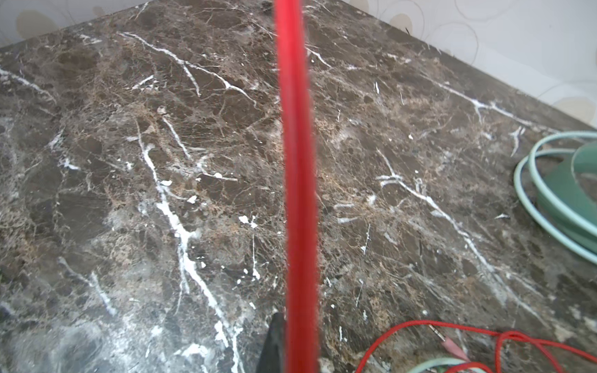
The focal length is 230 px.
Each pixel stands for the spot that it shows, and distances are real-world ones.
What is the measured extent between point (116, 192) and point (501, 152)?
1.618ft

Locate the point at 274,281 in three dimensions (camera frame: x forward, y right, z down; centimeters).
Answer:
(21.8, -2.3, 8.5)

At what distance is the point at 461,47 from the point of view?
1.551 feet

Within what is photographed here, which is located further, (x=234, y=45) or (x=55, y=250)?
(x=234, y=45)

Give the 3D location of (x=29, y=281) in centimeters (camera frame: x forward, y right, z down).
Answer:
(19.7, -24.6, 8.1)

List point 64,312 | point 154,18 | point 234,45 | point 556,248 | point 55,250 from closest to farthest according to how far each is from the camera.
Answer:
point 64,312
point 55,250
point 556,248
point 234,45
point 154,18

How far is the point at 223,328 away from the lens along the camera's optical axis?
194 millimetres

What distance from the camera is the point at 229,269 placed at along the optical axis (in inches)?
8.64

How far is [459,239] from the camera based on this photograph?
0.849 ft

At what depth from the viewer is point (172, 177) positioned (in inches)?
10.44

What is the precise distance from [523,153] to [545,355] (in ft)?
0.79

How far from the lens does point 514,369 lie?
0.20m

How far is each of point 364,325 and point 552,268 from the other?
0.699 feet

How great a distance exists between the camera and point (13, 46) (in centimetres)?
36.2

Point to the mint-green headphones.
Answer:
(573, 201)

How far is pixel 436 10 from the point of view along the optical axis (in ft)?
1.54

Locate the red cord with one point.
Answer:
(295,165)

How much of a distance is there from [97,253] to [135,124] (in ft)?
0.54

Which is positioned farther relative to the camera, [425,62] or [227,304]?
[425,62]
